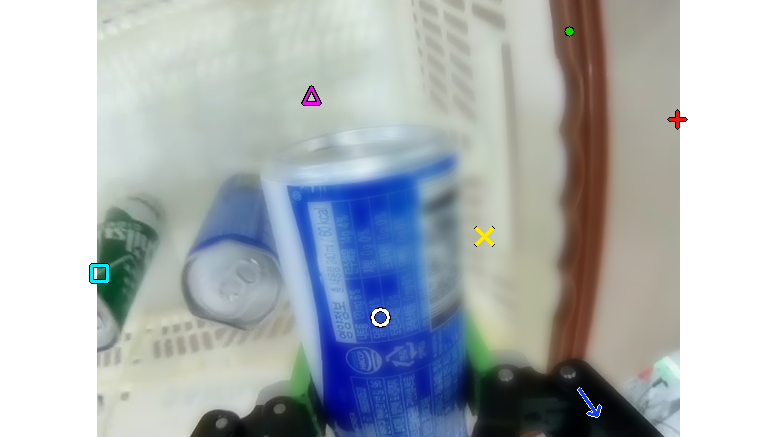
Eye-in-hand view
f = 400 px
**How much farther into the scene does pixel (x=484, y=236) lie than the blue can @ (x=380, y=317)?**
0.128 m

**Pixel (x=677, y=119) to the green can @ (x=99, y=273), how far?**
0.579 m

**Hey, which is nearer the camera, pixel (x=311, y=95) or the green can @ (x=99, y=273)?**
The green can @ (x=99, y=273)

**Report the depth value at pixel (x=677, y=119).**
0.397 m

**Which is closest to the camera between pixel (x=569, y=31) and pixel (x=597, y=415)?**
Pixel (x=597, y=415)

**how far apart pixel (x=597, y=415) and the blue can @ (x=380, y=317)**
0.060 m

